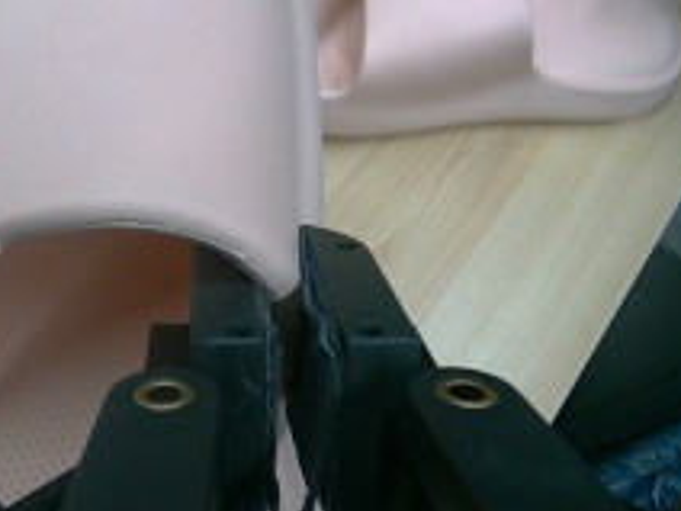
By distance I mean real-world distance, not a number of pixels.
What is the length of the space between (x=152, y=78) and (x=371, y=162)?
28.3 cm

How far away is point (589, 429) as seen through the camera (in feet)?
1.516

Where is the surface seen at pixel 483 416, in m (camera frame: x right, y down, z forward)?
(0.015, 0.017, 0.076)

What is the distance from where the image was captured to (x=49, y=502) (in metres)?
0.066

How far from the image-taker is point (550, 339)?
38.7 cm

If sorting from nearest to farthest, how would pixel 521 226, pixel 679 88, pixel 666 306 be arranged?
pixel 521 226, pixel 679 88, pixel 666 306

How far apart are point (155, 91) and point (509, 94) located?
1.026ft

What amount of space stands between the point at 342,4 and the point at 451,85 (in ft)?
0.241

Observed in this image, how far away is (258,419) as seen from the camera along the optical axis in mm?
86

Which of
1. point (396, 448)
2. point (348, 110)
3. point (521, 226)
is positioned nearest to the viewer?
point (396, 448)

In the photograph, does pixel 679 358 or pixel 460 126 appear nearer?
pixel 460 126

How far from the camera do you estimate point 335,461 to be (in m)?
0.088

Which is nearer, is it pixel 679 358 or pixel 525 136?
pixel 525 136

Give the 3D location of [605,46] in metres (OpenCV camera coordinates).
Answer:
(0.142, -0.113, 0.417)

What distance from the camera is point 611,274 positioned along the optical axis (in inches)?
16.16

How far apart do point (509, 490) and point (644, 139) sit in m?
0.421

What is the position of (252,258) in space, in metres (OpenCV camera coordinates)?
(-0.013, 0.001, 0.101)

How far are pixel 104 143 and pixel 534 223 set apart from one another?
1.108ft

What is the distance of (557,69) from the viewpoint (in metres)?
0.404

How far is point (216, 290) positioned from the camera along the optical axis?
0.097 m

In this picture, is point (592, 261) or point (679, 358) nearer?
point (592, 261)

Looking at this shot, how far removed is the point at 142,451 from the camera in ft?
0.216

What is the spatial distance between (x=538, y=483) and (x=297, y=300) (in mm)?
48
